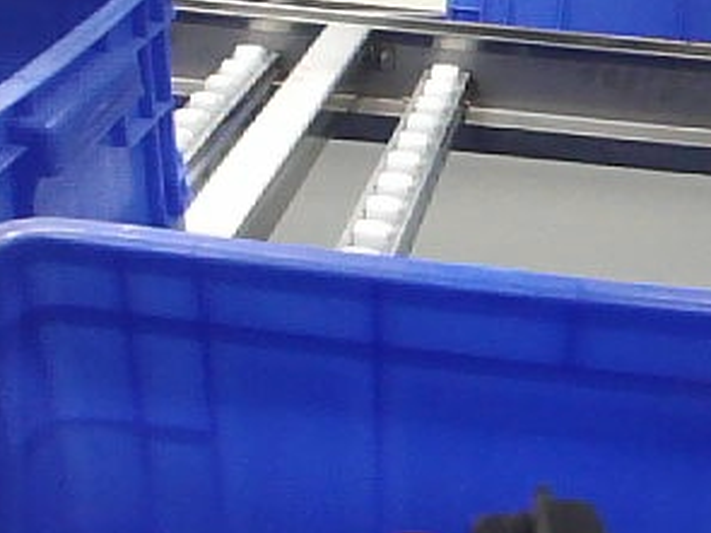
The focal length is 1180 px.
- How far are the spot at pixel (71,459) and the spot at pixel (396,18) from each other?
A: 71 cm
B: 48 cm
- A
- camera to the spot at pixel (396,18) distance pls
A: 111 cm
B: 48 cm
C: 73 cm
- A
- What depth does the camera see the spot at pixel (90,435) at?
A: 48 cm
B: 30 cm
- A
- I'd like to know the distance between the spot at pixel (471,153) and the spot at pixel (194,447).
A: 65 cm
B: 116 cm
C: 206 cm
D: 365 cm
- A
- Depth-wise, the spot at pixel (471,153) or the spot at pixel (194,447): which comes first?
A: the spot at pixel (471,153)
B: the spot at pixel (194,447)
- B
